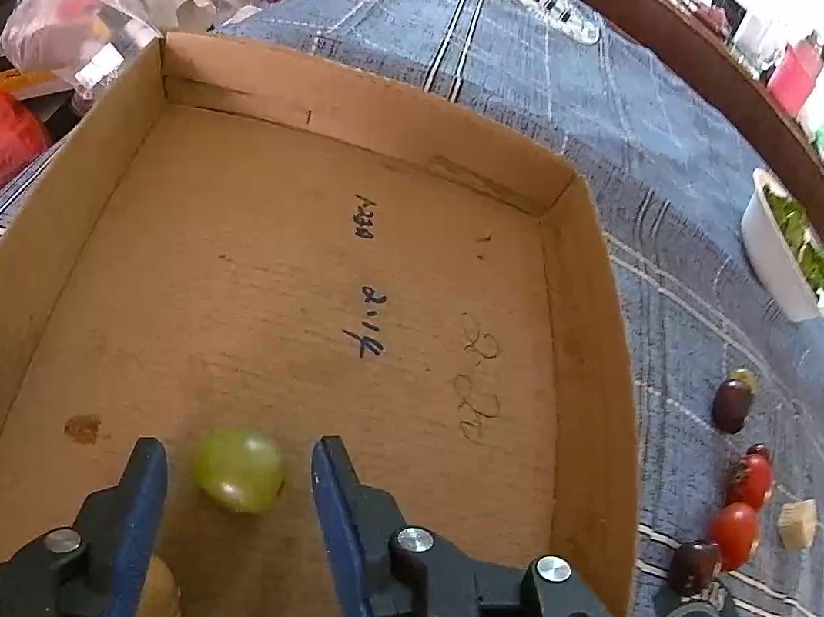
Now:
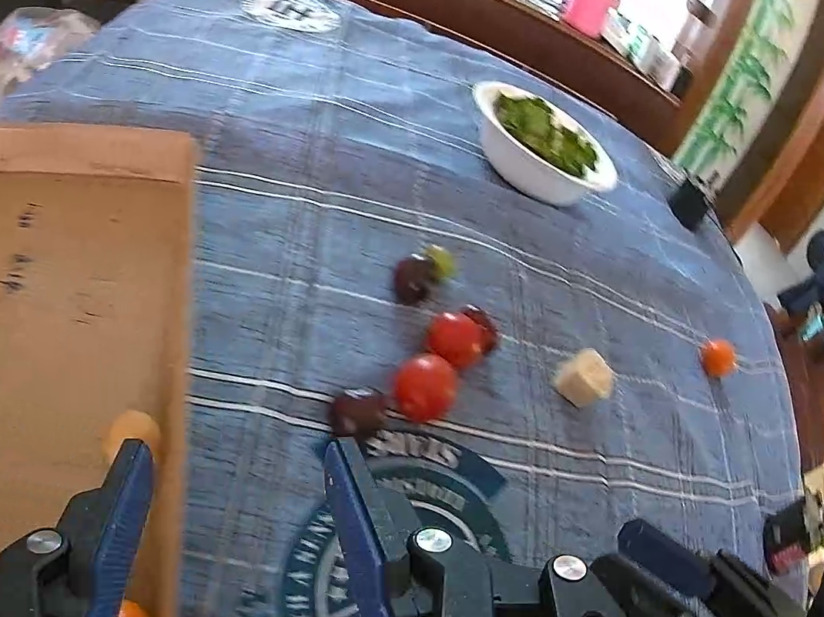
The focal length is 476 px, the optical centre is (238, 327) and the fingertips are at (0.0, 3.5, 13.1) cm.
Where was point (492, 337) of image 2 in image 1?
[769, 479]
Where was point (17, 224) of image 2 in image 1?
[350, 229]
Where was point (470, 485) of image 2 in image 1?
out of view
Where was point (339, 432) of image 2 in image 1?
[678, 585]
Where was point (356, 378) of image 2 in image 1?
[690, 520]
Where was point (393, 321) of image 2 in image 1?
[712, 452]
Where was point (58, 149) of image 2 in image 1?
[389, 119]
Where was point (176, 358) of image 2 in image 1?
[621, 506]
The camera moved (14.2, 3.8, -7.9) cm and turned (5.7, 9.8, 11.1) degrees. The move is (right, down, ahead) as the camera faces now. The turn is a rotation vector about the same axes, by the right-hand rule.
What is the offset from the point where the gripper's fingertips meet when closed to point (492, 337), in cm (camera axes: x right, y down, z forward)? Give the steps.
Match in image 1: (769, 479)
Lens distortion: too large to triangulate
Depth ≈ 24.4 cm
Right of the camera ≈ 14.5 cm
Down from the camera ≈ 0.6 cm
From the fingertips = (right, down, depth) - fingertips = (14.5, 0.6, 24.4) - (0.0, 3.5, 13.1) = (14.5, -2.9, 11.3) cm
Between the fingers? no
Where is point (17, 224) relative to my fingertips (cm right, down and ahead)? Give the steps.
Match in image 1: (350, 229)
Lens distortion: too large to triangulate
Depth ≈ 26.7 cm
Right of the camera ≈ -13.7 cm
Down from the camera ≈ -6.4 cm
From the fingertips = (right, down, depth) - fingertips = (-13.7, -6.4, 26.7) - (0.0, 3.5, 13.1) = (-13.7, -9.9, 13.6) cm
Between the fingers? no
